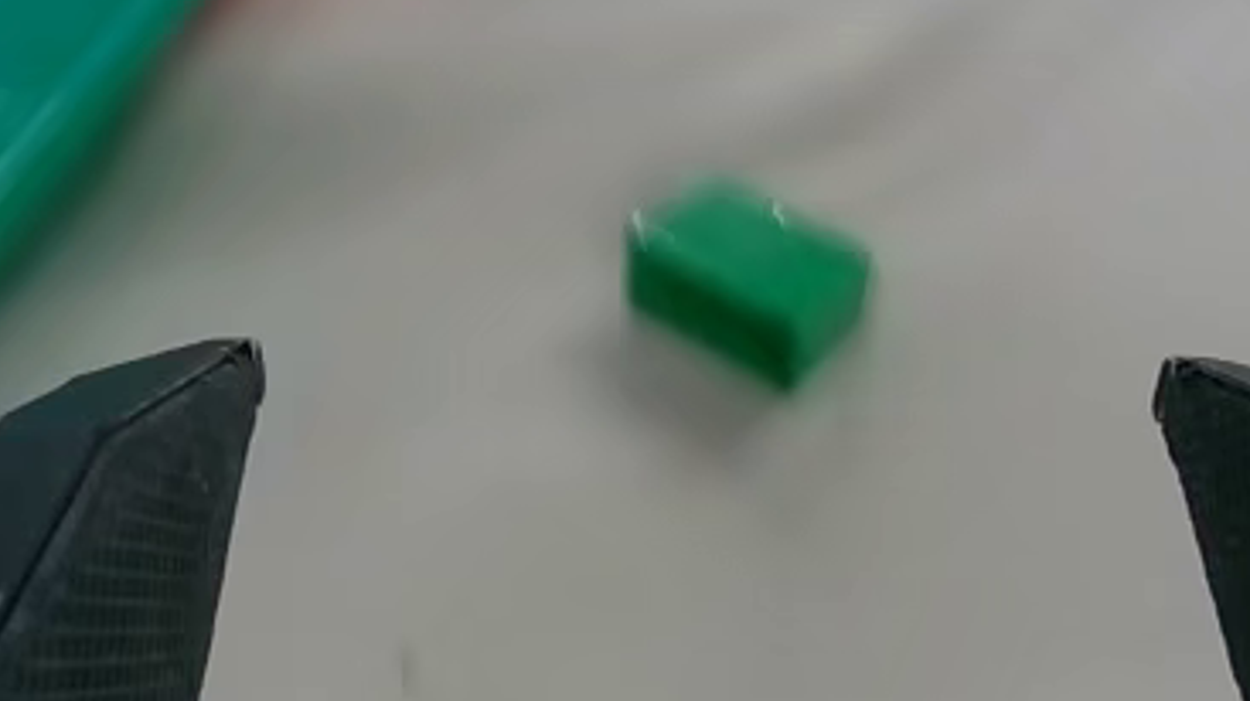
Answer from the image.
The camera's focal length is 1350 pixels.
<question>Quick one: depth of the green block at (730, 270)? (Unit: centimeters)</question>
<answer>19.7 centimeters</answer>
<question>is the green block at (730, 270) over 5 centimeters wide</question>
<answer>nope</answer>
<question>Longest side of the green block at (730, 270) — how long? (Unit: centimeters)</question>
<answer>3.7 centimeters</answer>
